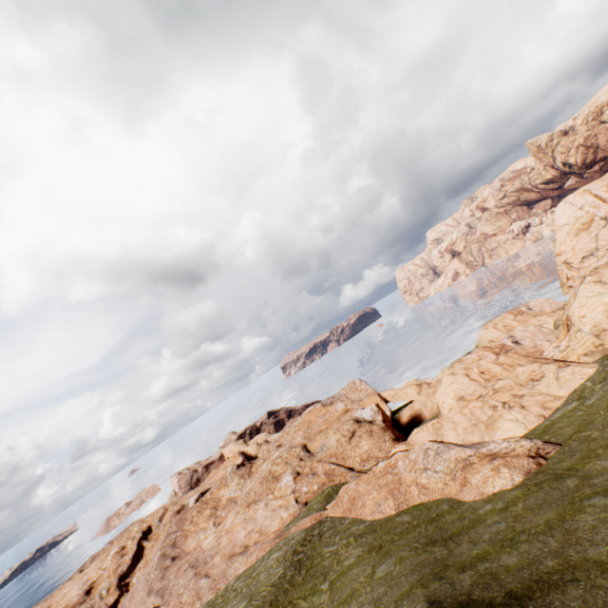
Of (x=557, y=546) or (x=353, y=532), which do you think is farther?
(x=353, y=532)

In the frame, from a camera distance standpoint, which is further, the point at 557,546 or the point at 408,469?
the point at 408,469

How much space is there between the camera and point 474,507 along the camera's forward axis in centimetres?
1554

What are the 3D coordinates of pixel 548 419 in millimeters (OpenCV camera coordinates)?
(17100, 8068, 21250)

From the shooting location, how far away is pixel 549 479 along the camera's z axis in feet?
47.0

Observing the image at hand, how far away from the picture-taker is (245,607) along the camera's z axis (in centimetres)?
1820

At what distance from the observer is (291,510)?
108ft

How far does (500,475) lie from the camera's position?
1652cm

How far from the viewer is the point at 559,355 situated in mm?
28297

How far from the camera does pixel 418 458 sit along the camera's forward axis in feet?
73.0

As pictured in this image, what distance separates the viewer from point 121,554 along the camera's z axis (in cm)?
5488

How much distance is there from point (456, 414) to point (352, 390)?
52.7 metres

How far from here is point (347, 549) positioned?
18.6 metres

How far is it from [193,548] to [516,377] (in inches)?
1712

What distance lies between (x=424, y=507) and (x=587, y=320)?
2295 cm

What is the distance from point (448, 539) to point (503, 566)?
14.4ft

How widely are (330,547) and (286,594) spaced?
4.22 metres

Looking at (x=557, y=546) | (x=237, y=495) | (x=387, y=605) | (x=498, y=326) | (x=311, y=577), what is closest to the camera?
(x=557, y=546)

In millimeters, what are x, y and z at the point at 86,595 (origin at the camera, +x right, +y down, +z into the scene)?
(-34900, 46813, 48875)

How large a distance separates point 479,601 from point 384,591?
5.29m

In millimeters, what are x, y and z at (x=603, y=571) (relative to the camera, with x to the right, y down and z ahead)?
(7664, 6838, 7773)

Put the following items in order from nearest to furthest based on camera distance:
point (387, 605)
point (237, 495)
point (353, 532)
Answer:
point (387, 605), point (353, 532), point (237, 495)
